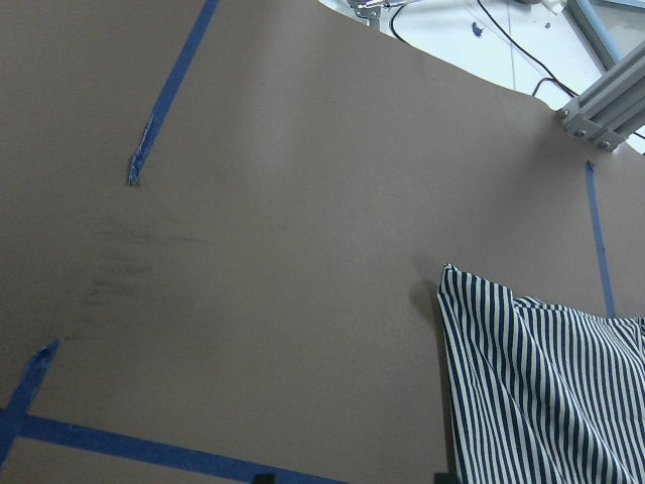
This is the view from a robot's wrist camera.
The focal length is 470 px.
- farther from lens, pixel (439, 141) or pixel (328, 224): pixel (439, 141)
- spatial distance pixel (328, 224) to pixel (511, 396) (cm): 17.4
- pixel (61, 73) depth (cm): 31.4
